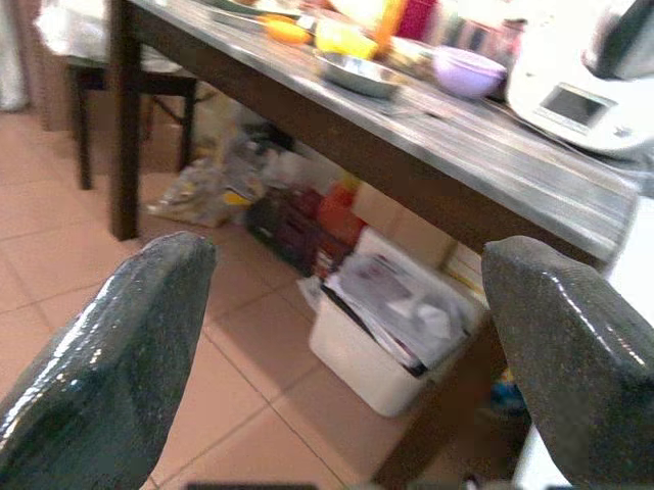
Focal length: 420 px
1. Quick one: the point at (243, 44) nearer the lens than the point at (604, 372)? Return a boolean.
False
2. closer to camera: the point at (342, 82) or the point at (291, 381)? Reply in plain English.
It's the point at (342, 82).
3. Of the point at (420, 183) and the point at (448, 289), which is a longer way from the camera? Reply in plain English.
The point at (448, 289), by depth.
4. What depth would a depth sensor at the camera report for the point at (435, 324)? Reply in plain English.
The camera is 93.0 centimeters from the point at (435, 324).
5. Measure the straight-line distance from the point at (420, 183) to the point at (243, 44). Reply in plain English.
Close to 40.2 centimeters.
